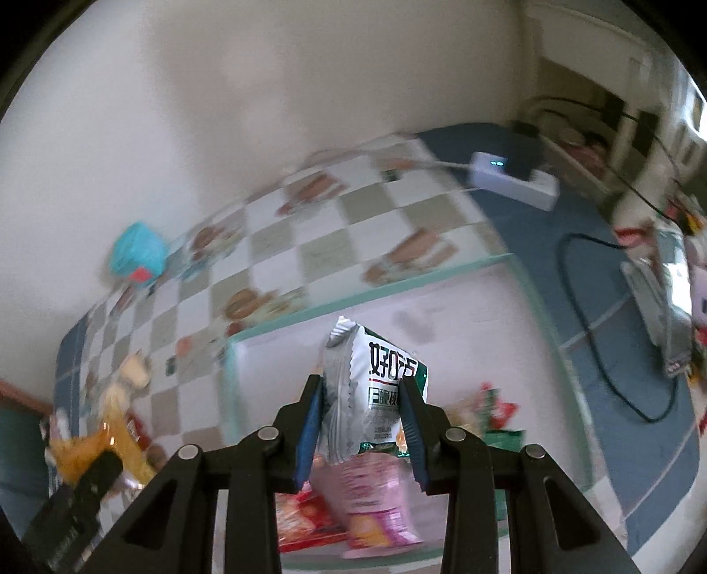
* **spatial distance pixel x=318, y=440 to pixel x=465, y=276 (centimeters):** 20.2
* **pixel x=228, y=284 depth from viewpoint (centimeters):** 32.1
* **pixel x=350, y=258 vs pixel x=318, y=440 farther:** pixel x=350, y=258
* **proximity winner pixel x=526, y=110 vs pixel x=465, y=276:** pixel x=465, y=276
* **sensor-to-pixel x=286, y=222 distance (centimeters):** 34.4
